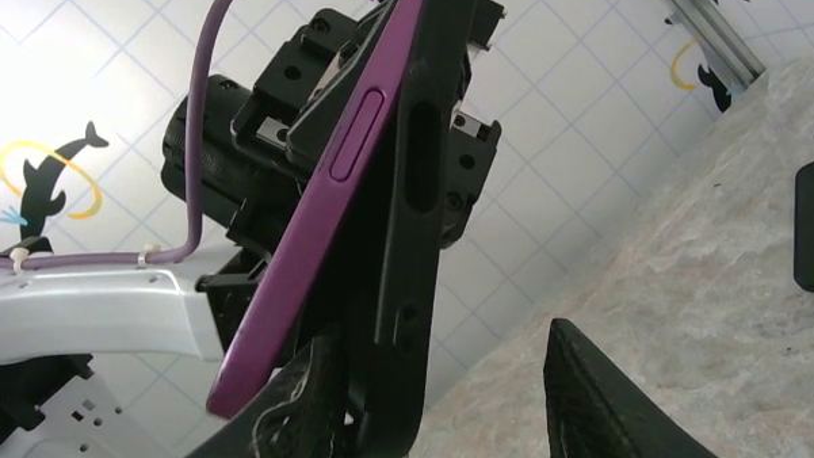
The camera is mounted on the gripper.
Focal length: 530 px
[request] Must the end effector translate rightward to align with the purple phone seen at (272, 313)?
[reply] Nope
